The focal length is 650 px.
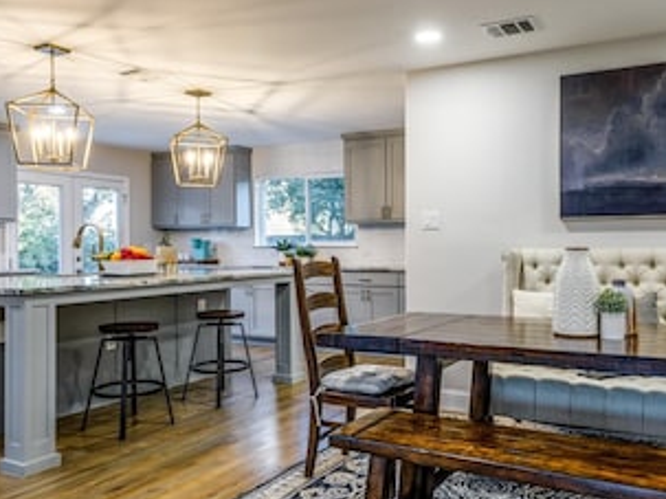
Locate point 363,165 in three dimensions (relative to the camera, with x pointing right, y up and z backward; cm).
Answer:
(34, 88, -677)

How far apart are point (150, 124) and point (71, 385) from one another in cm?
299

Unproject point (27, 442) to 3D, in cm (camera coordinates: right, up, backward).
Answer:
(-144, -92, -318)

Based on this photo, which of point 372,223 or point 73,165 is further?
point 372,223

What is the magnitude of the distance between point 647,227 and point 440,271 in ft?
4.44

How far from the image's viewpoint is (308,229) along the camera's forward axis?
25.1 ft

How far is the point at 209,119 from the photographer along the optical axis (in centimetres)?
616

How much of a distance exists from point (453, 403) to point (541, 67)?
2298 mm

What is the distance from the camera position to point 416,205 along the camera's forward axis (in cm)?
453

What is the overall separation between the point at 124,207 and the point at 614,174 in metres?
5.96

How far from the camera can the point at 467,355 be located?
7.38 feet

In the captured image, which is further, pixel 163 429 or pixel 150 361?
pixel 150 361

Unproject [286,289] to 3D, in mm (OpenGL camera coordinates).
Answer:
(-354, -315, -5213)

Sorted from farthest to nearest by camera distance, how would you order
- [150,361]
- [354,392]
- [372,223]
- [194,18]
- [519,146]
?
[372,223] > [150,361] > [519,146] > [194,18] > [354,392]

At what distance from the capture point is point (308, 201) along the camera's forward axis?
25.1ft

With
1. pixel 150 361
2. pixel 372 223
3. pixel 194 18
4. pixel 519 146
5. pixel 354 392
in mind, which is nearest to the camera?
pixel 354 392

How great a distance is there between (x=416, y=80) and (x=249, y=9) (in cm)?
155

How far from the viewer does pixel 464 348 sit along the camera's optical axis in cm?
224

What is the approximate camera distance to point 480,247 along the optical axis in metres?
4.26

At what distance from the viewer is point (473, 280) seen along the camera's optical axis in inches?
169

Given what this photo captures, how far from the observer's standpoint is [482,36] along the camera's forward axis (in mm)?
3740

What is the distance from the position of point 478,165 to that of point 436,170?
0.30m

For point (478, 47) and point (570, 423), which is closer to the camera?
point (570, 423)
